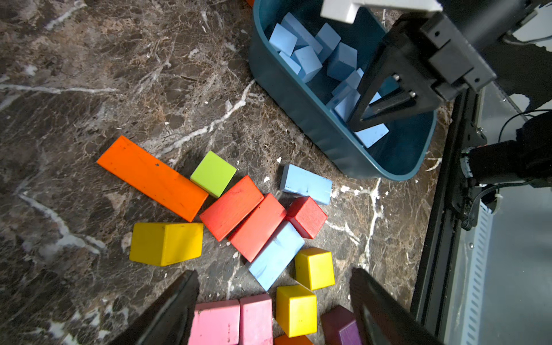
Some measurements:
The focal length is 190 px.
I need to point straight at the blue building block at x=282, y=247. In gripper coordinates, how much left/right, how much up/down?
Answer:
It's 0.5 inches to the right and 2.7 inches down.
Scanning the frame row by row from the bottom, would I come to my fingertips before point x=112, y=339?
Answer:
No.
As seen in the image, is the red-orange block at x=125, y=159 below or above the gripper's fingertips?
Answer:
In the image, the red-orange block at x=125, y=159 is above the gripper's fingertips.
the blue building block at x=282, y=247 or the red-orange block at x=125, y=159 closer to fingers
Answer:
Closer one's the blue building block.
